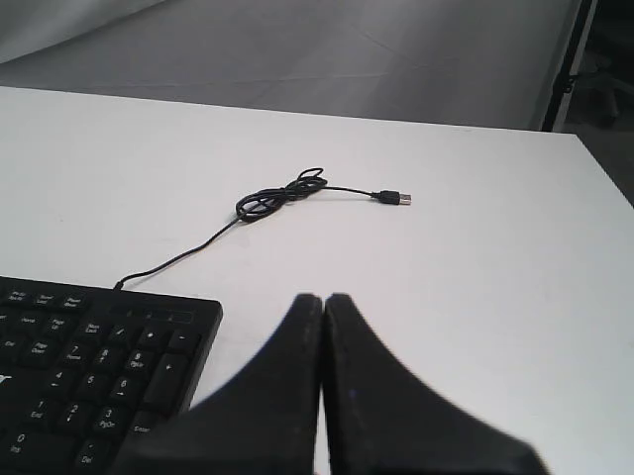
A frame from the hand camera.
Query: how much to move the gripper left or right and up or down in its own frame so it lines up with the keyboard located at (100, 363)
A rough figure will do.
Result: left by 13 cm; down by 11 cm
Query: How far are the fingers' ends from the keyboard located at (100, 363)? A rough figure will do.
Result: ~22 cm
